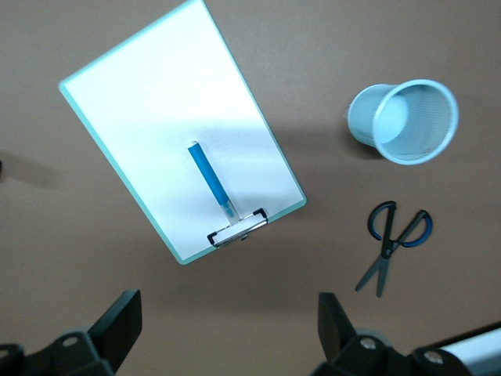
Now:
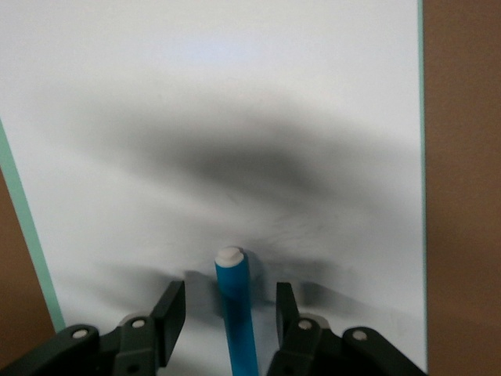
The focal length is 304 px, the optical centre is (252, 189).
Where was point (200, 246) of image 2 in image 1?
[180, 146]
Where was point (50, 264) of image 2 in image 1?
[128, 177]
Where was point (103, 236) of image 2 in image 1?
[144, 157]
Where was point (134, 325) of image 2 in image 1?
on the gripper
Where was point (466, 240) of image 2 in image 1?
[275, 105]
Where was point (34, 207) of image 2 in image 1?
[115, 156]
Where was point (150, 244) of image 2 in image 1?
[162, 153]
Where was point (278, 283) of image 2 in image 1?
on the gripper
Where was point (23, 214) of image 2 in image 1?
[111, 161]
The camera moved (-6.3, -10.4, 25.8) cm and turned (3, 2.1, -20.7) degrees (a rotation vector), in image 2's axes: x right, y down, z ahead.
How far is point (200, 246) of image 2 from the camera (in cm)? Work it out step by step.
In image 1: (180, 146)
Lens distortion: small
Without the rotation = (180, 146) rotated by (-3, -2.1, 20.7) degrees = (186, 137)
Shift in y = 137 − 246 = -109 px
Pixels from centre = 137 − 189 = -52 px
Depth = (focal length × move down − pixels from centre × move ahead) / shift = (304 × (-10.4) − (-52) × 25.8) / (-109) = (-3161.6 − (-1341.6)) / (-109) = -1820 / (-109) = 16.7 cm
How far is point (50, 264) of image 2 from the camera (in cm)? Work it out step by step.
In image 1: (128, 177)
Lens distortion: small
Without the rotation = (128, 177) rotated by (-3, -2.1, 20.7) degrees = (125, 147)
Shift in y = 147 − 264 = -117 px
Pixels from centre = 147 − 189 = -42 px
Depth = (focal length × move down − pixels from centre × move ahead) / shift = (304 × (-10.4) − (-42) × 25.8) / (-117) = (-3161.6 − (-1083.6)) / (-117) = -2078 / (-117) = 17.8 cm
